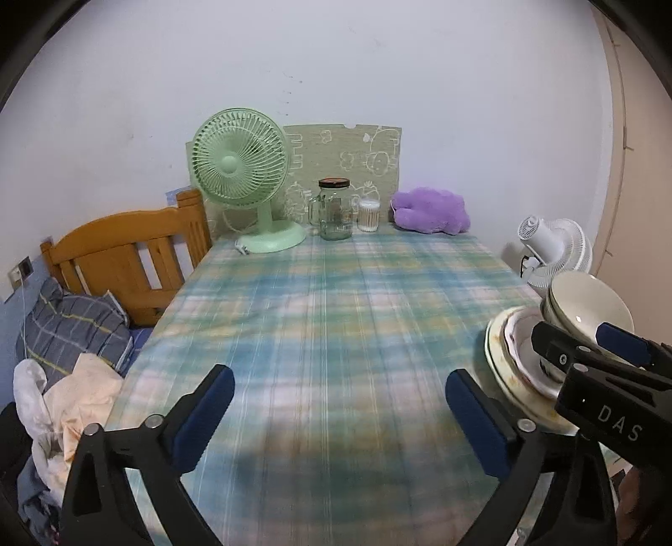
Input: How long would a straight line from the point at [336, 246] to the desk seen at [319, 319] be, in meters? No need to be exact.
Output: ~0.25 meters
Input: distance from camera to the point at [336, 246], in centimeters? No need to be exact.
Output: ~57 centimeters
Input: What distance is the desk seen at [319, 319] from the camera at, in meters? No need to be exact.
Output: ~0.37 meters
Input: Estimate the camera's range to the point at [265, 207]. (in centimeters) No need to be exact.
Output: ~57 centimeters
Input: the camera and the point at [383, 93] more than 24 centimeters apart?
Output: yep
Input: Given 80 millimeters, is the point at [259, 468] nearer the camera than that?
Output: nope
